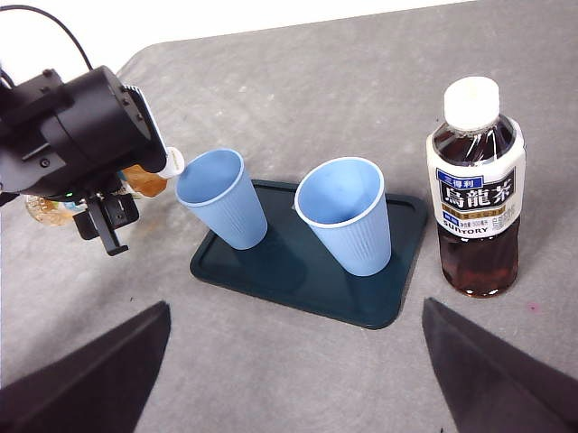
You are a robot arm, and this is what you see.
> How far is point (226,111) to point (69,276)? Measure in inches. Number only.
14
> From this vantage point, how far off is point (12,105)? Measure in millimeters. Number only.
290
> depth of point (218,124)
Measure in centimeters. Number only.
69
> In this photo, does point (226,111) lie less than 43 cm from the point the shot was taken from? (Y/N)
N
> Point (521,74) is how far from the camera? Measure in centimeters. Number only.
52
